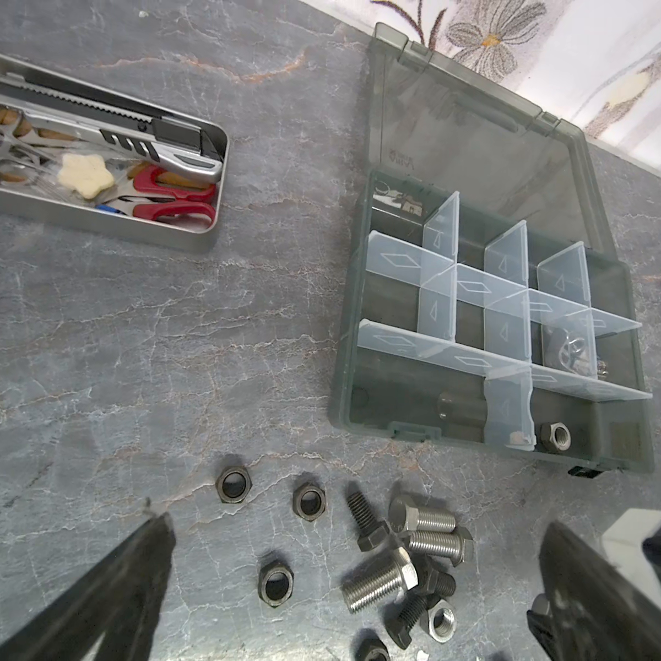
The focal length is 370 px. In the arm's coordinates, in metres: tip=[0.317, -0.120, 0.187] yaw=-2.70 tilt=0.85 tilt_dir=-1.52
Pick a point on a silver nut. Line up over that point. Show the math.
Silver nut: at (437, 618)
Spot straight below the gripper: (253, 483)
Error right in the picture ≈ 0.139 m
Error up in the picture ≈ -0.092 m
Picture right, in the arm's axes = (cos(yaw), sin(yaw)) = (cos(-2.70), sin(-2.70)) = (-0.904, -0.427)
Picture up, in the arm's axes = (-sin(yaw), cos(yaw)) = (0.427, -0.904)
Move = error right × picture right + error up × picture up = 0.139 × (-0.904, -0.427) + (-0.092) × (0.427, -0.904) = (-0.165, 0.024) m
Target = tip + move = (0.317, -0.120) + (-0.165, 0.024) = (0.152, -0.096) m
Distance to move = √((-0.165)² + 0.024²) = 0.167 m
Lined up before moving (within 0.02 m)? 0.167 ≥ 0.02, so no
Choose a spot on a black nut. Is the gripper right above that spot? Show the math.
Black nut: at (275, 576)
Spot straight below the gripper: (253, 483)
Error right in the picture ≈ 0.019 m
Error up in the picture ≈ -0.054 m
Picture right, in the arm's axes = (cos(yaw), sin(yaw)) = (cos(-2.70), sin(-2.70)) = (-0.904, -0.427)
Picture up, in the arm's axes = (-sin(yaw), cos(yaw)) = (0.427, -0.904)
Move = error right × picture right + error up × picture up = 0.019 × (-0.904, -0.427) + (-0.054) × (0.427, -0.904) = (-0.040, 0.041) m
Target = tip + move = (0.317, -0.120) + (-0.040, 0.041) = (0.277, -0.079) m
Distance to move = √((-0.040)² + 0.041²) = 0.057 m
Lined up (within 0.02 m)? 0.057 ≥ 0.02, so no
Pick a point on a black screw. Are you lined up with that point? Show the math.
Black screw: at (396, 625)
Spot straight below the gripper: (253, 483)
Error right in the picture ≈ 0.099 m
Error up in the picture ≈ -0.088 m
Picture right, in the arm's axes = (cos(yaw), sin(yaw)) = (cos(-2.70), sin(-2.70)) = (-0.904, -0.427)
Picture up, in the arm's axes = (-sin(yaw), cos(yaw)) = (0.427, -0.904)
Move = error right × picture right + error up × picture up = 0.099 × (-0.904, -0.427) + (-0.088) × (0.427, -0.904) = (-0.127, 0.037) m
Target = tip + move = (0.317, -0.120) + (-0.127, 0.037) = (0.190, -0.083) m
Distance to move = √((-0.127)² + 0.037²) = 0.132 m
Lined up (within 0.02 m)? 0.132 ≥ 0.02, so no
